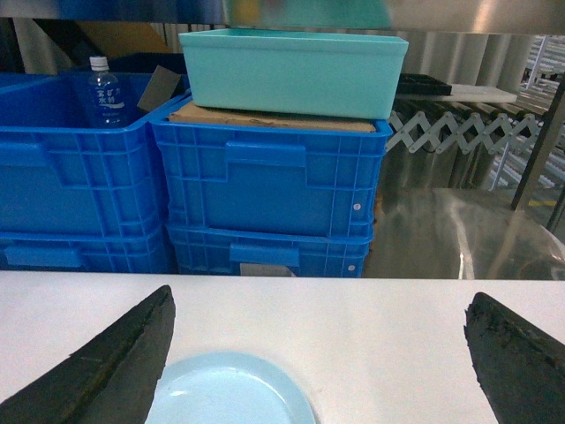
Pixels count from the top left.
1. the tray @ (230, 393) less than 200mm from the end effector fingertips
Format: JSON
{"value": false}
